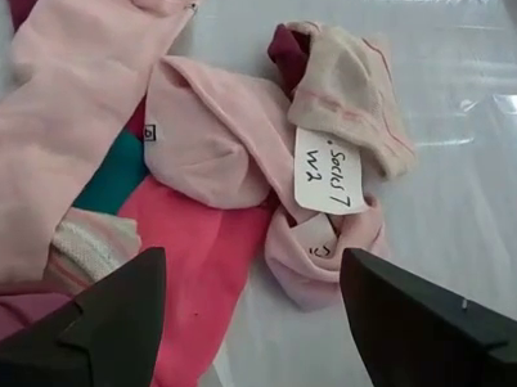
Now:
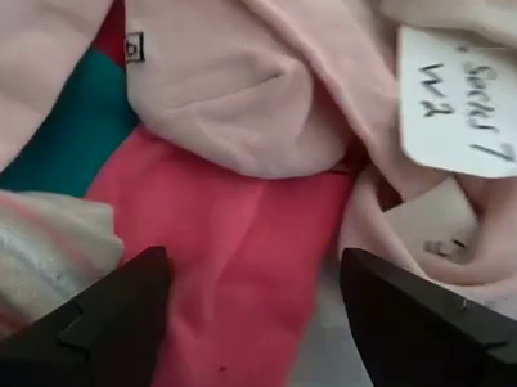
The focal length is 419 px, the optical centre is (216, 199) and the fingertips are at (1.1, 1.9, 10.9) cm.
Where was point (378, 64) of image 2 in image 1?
[284, 149]
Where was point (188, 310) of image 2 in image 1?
[177, 281]
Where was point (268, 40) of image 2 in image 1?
[224, 133]
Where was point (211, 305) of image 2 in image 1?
[190, 279]
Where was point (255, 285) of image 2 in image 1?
[215, 268]
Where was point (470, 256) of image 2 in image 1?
[332, 255]
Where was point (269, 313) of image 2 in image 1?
[222, 284]
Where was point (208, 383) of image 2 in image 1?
[188, 322]
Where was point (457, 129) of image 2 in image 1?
[323, 187]
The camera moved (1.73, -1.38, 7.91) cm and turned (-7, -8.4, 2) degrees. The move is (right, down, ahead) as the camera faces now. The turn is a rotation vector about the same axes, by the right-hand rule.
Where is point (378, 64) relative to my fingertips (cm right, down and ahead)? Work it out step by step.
Match in image 1: (284, 149)
Lens distortion: small
Without the rotation = (284, 149) rotated by (7, 8.4, -2) degrees = (349, 90)
Disparity in x = 349 − 378 = -29 px
Pixels from centre = 349 − 216 = 133 px
Depth = (focal length × move right − pixels from centre × move ahead) / disparity = (419 × 1.73 − 133 × 7.91) / (-29) = (724.87 − 1052.03) / (-29) = -327.16 / (-29) = 11.3 cm
Right of the camera = (x − centre x) × depth / focal length = (378 − 216) × 11.3 / 419 = 4.4 cm
Down from the camera = (y − centre y) × depth / focal length = (64 − 199) × 11.3 / 419 = -3.6 cm
From the fingertips = (right, down, depth) − fingertips = (4.4, -3.6, 11.3) − (1.1, 1.9, 10.9) = (3.3, -5.5, 0.4) cm
Is that point where the fingertips would close? no
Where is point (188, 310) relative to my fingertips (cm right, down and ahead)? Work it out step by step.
Match in image 1: (177, 281)
Lens distortion: small
Without the rotation = (177, 281) rotated by (7, 8.4, -2) degrees = (241, 229)
Disparity in y = 229 − 310 = -81 px
Pixels from centre = 229 − 199 = 30 px
Depth = (focal length × move down − pixels from centre × move ahead) / disparity = (419 × (-1.38) − 30 × 7.91) / (-81) = (-578.22 − 237.3) / (-81) = -815.52 / (-81) = 10.1 cm
Right of the camera = (x − centre x) × depth / focal length = (188 − 216) × 10.1 / 419 = -0.7 cm
Down from the camera = (y − centre y) × depth / focal length = (310 − 199) × 10.1 / 419 = 2.7 cm
From the fingertips = (right, down, depth) − fingertips = (-0.7, 2.7, 10.1) − (1.1, 1.9, 10.9) = (-1.8, 0.8, -0.8) cm
Is that point where the fingertips would close? yes
